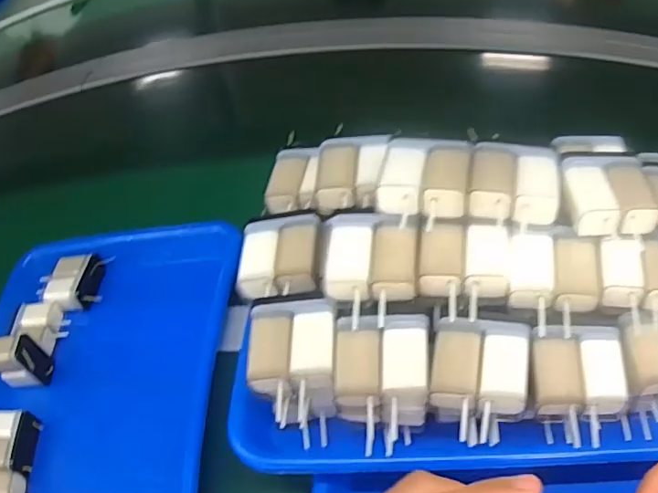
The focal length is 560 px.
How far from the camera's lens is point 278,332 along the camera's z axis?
292 millimetres

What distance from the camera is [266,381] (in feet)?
0.937

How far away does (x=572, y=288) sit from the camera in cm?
26.0

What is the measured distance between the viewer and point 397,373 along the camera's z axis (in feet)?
0.869

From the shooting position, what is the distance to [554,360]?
256 mm

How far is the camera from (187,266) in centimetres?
45.0

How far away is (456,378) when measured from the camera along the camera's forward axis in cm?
25.5

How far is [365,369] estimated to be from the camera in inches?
10.61

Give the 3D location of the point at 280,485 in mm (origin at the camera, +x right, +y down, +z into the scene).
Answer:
(-37, 146, 333)

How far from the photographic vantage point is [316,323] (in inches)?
11.48
